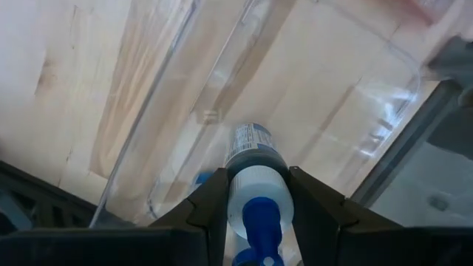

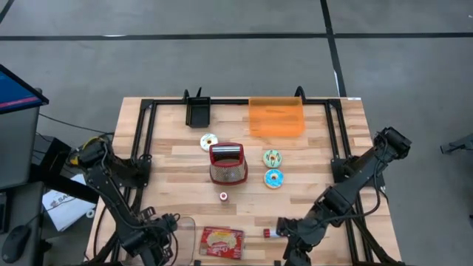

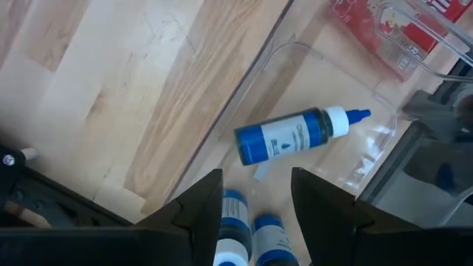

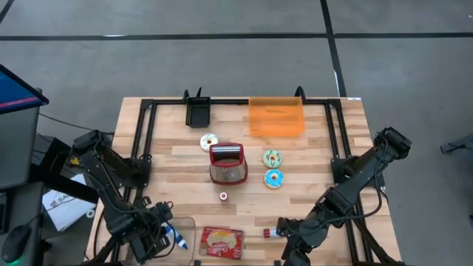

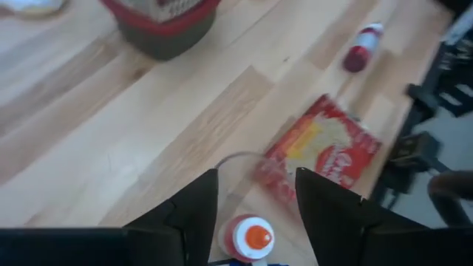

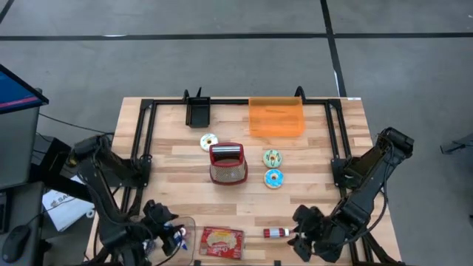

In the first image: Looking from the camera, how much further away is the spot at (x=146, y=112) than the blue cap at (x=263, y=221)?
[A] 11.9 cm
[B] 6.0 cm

[A] 11.9 cm

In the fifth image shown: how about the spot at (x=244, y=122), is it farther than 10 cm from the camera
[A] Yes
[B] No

[A] Yes

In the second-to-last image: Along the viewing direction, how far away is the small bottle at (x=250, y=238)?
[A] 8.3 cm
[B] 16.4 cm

[B] 16.4 cm

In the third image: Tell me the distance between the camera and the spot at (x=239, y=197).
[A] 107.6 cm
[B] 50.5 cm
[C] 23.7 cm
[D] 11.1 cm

[C] 23.7 cm

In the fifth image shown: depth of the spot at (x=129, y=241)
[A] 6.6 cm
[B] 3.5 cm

[B] 3.5 cm

